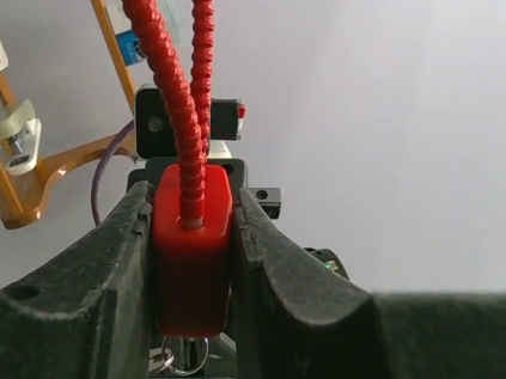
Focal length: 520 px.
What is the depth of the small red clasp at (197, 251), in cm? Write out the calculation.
Physical span: about 1.6 cm
Edge pixels: (154, 251), (227, 251)
Span in pixels = 227 - 154 = 73 px
Depth = focal length * physical span / span in pixels = 520 * 1.6 / 73 = 11.4 cm
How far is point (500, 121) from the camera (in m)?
0.730
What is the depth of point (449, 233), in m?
0.730
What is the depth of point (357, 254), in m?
0.724
